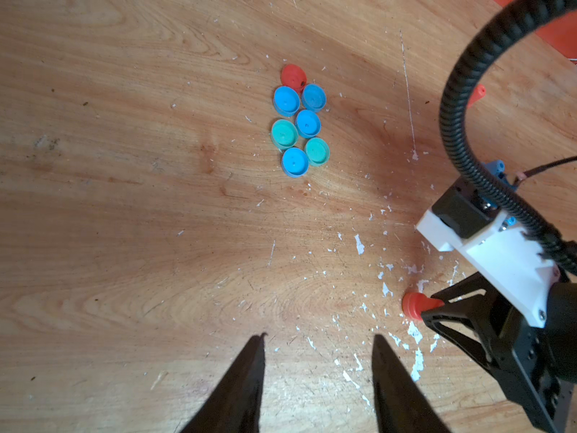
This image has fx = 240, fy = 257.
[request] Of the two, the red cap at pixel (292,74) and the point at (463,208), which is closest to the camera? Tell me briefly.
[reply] the point at (463,208)
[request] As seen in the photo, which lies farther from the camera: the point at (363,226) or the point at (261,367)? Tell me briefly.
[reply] The point at (363,226), it's more distant.
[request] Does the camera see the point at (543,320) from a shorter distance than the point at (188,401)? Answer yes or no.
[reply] Yes.
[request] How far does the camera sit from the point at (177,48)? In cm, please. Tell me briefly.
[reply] I'd say 22.1 centimeters.
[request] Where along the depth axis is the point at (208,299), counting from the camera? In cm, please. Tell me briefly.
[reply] Roughly 20.1 centimeters.
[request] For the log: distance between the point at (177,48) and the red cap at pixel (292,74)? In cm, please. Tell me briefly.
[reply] Close to 10.5 centimeters.
